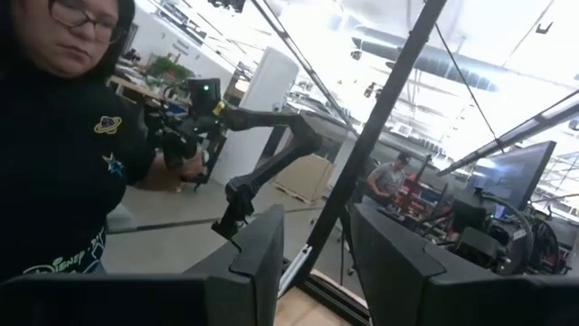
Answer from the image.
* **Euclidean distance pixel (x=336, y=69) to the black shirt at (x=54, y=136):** 15 feet
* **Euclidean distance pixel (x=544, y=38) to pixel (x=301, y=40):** 9 feet
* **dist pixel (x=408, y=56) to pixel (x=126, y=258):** 7 feet
